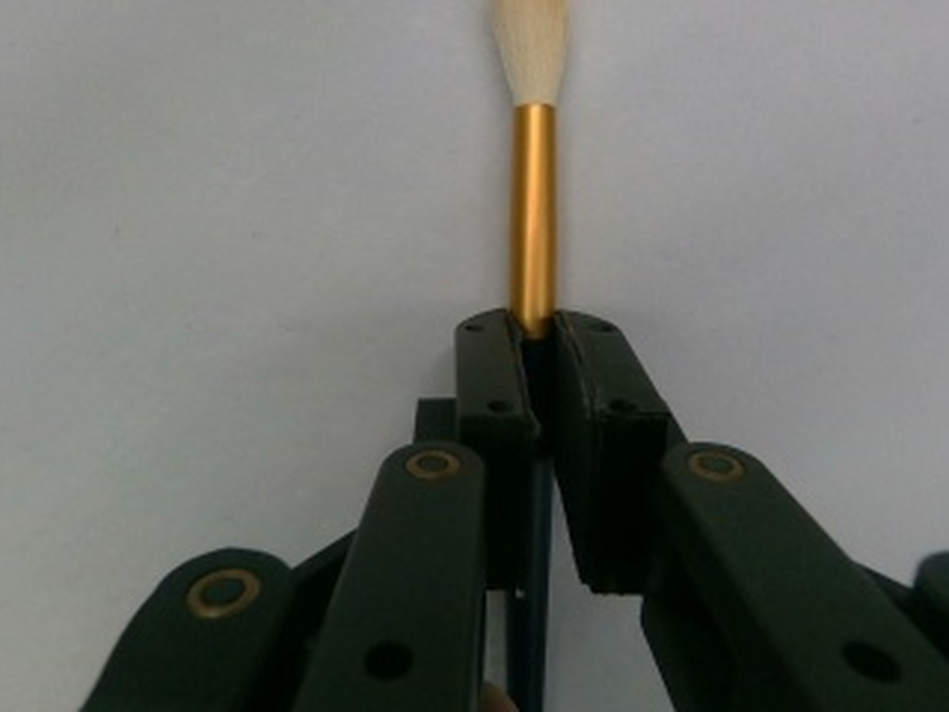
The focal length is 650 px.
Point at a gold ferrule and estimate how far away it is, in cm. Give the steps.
Pixel: (535, 114)
Edges: (533, 105), (533, 336)
Size in pixels = 336 - 105 = 231 px
Actual size: about 3.6 cm
Distance from the camera = focal length * actual size / size in pixels = 650 * 3.6 / 231 = 10.1 cm
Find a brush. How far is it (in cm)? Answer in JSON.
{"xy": [535, 34], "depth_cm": 9.8}
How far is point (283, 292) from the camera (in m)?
0.108
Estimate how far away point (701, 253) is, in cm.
10.6
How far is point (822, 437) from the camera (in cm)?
11.0
